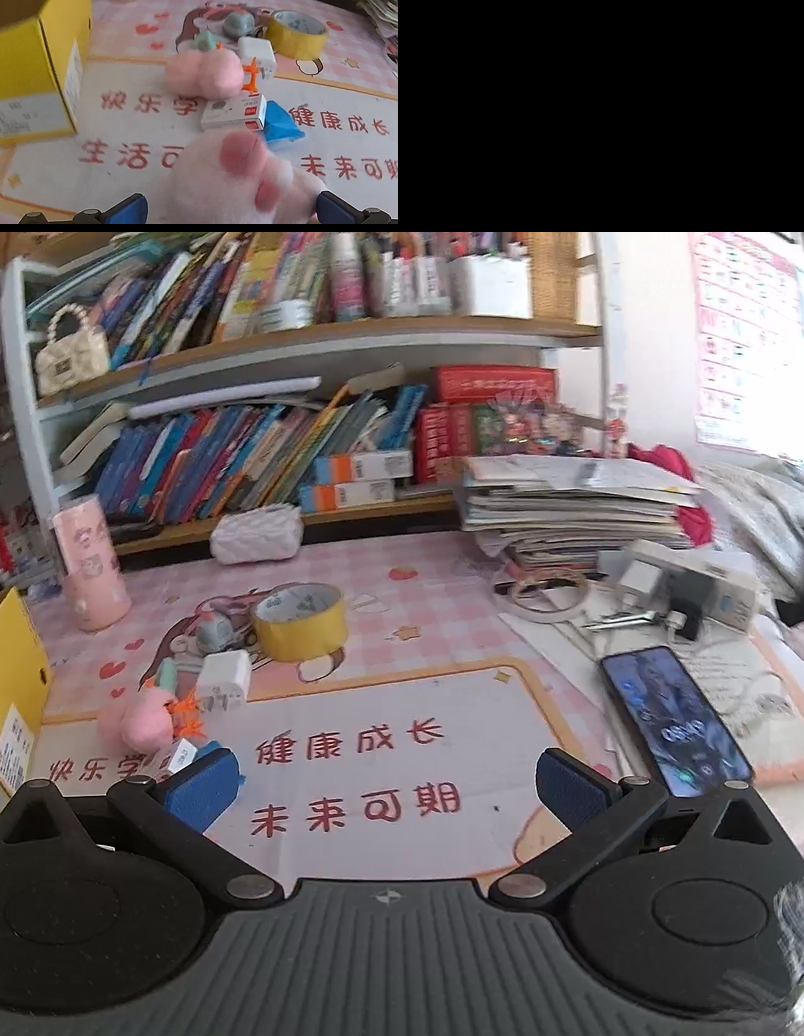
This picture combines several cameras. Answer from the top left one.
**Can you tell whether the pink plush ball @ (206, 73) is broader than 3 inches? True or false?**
false

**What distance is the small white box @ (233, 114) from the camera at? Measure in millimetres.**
Looks like 222 millimetres.

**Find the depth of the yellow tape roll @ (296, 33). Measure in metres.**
About 0.325 metres from the camera.

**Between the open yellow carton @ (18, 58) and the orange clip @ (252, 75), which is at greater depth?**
The orange clip is more distant.

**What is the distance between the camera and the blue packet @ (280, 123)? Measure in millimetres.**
Estimated at 228 millimetres.

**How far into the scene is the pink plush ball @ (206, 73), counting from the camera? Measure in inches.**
I'd say 8.9 inches.

